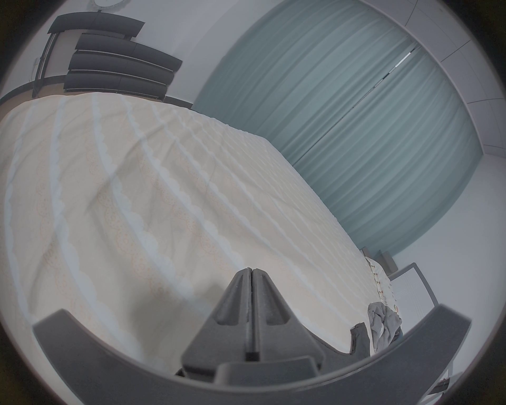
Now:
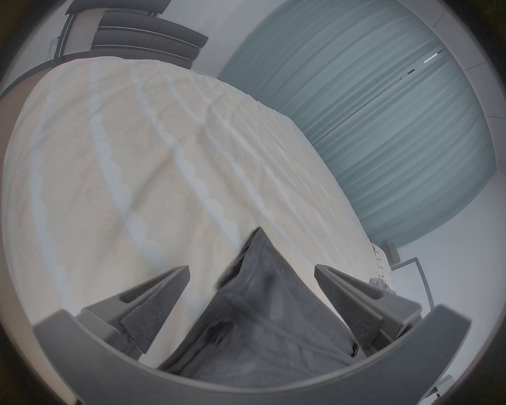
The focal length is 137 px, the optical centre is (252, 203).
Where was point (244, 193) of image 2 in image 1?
[155, 280]
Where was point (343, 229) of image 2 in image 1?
[332, 264]
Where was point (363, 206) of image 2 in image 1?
[352, 220]
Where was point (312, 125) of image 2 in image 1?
[291, 143]
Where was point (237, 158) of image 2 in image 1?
[154, 219]
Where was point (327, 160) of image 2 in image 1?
[309, 178]
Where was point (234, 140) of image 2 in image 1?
[159, 188]
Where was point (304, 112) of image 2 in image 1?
[281, 131]
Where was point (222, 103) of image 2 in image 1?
[163, 133]
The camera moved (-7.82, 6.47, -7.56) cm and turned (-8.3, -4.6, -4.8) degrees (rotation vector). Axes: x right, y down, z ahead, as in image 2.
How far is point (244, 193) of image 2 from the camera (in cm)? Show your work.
In image 1: (155, 280)
Lens distortion: too large to triangulate
Depth by eye ≈ 19.6 cm
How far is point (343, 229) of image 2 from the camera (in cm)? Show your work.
In image 1: (332, 264)
Lens distortion: too large to triangulate
Depth by eye ≈ 47.7 cm
